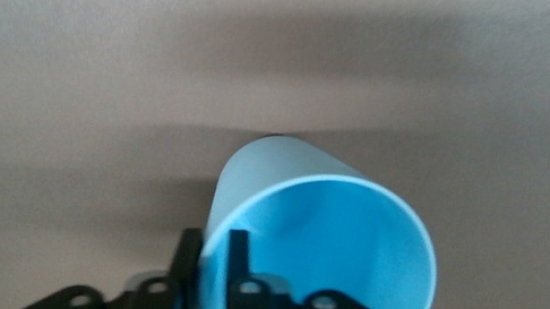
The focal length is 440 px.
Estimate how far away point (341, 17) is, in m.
0.203
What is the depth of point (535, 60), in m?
0.207
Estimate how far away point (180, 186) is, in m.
0.220
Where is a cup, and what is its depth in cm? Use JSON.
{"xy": [327, 230], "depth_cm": 20.8}
